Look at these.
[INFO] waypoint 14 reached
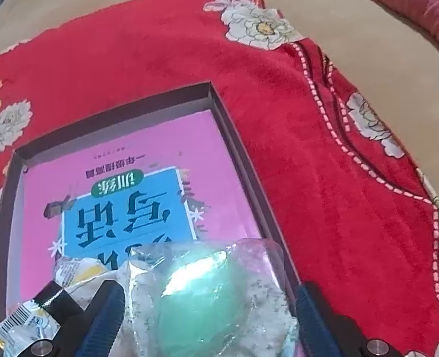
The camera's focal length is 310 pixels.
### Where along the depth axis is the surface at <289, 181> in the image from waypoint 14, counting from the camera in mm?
241mm or so.

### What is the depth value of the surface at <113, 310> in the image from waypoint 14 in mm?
Depth: 99mm.

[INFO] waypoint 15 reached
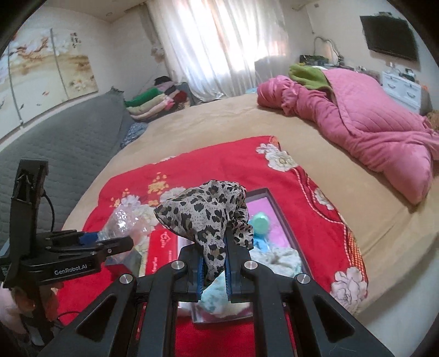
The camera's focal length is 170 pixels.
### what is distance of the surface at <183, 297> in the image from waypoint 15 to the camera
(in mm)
I'd estimate 63mm.

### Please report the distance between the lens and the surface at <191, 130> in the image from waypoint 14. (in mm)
Somewhere near 294mm.

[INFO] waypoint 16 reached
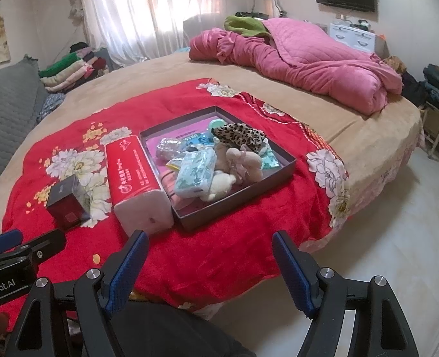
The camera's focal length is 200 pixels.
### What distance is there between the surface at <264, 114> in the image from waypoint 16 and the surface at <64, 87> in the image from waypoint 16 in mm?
I'd say 1948mm.

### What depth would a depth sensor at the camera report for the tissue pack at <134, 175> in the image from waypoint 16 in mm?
267mm, roughly.

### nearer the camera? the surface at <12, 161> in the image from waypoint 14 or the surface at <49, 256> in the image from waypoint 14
It's the surface at <49, 256> in the image from waypoint 14.

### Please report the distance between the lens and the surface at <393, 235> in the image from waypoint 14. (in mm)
Maybe 208mm.

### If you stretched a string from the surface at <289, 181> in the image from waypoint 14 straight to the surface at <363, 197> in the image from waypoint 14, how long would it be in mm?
Estimated: 62mm.

